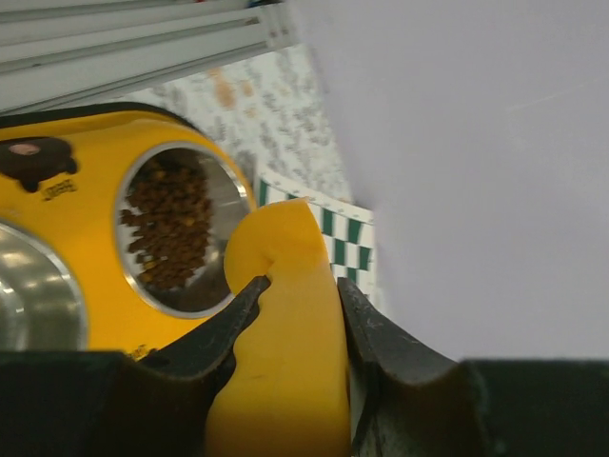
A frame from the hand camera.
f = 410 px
**Tell me the distance from the viewpoint to the spot at pixel (182,368). (in inches)**
Around 2.6 in.

**Tell me the distance from the viewpoint to the spot at pixel (131,131). (in inches)**
Around 11.7 in.

**Tell me the distance from the viewpoint to the spot at pixel (604,19). (in inches)**
Around 16.1 in.

**Tell me the distance from the viewpoint to the spot at pixel (449,277). (in inches)**
Around 25.6 in.

**Tell me the distance from the viewpoint to the spot at pixel (34,90). (in inches)**
Around 11.6 in.

**Tell me the distance from the viewpoint to the spot at pixel (420,357). (in inches)**
Around 3.0 in.

**What distance is the spot at pixel (506,319) from the camera at (inches)?**
Around 25.1 in.

